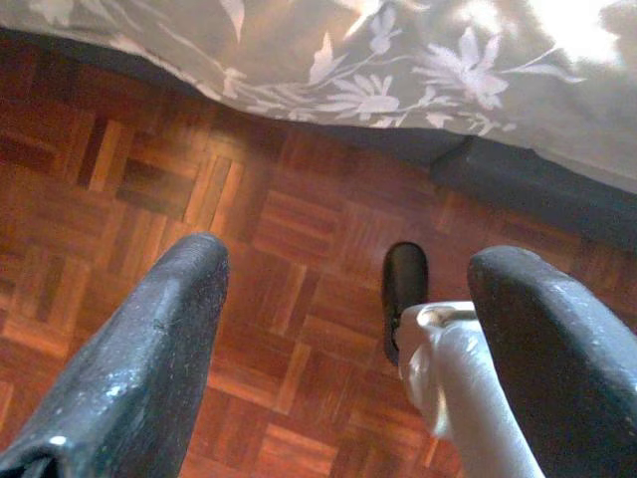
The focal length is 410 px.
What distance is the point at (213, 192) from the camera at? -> Approximately 71.3 centimeters
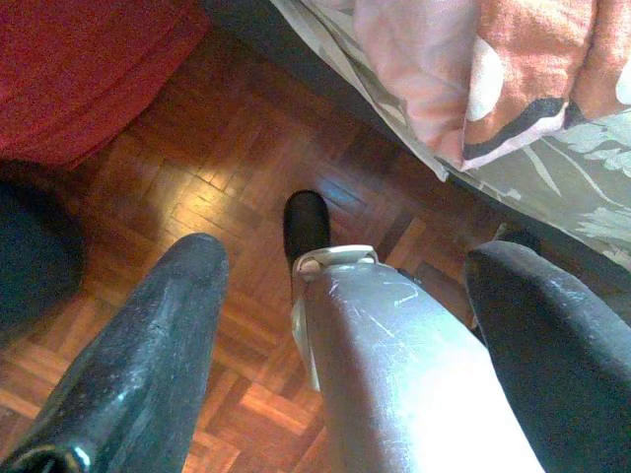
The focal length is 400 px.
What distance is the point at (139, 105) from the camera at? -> Approximately 56.5 centimeters
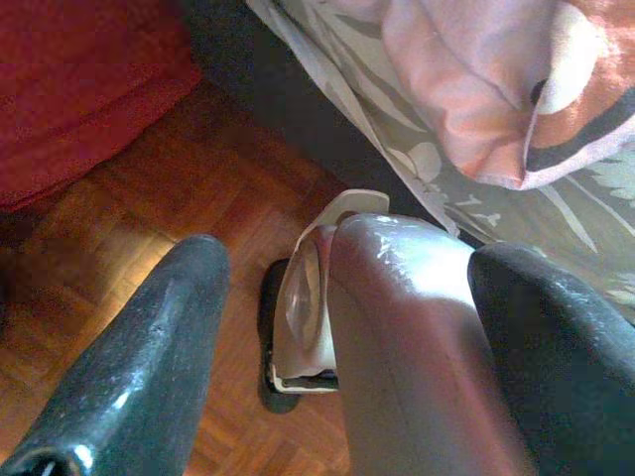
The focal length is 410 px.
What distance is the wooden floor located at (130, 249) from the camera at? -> Approximately 55.4 centimeters
